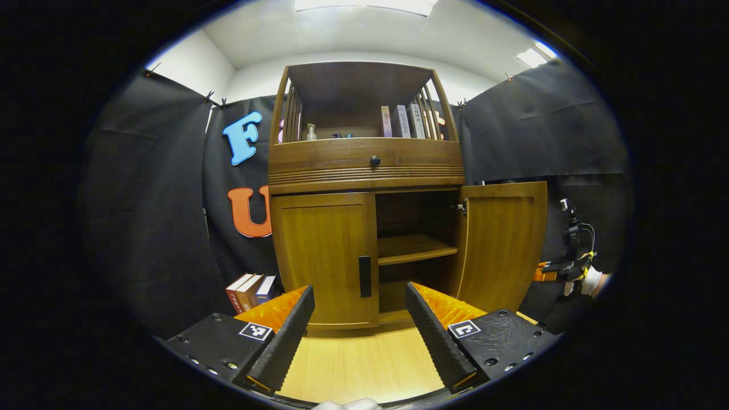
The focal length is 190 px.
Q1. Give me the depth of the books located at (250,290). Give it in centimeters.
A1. 44.0 centimeters

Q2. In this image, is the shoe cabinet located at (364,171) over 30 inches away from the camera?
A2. No

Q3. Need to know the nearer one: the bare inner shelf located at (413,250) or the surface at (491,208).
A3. The surface at (491,208)

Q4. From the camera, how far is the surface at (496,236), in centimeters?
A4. 33.6 centimeters

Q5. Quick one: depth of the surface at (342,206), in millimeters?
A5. 431 millimeters

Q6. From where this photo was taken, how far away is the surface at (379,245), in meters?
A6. 0.607 meters

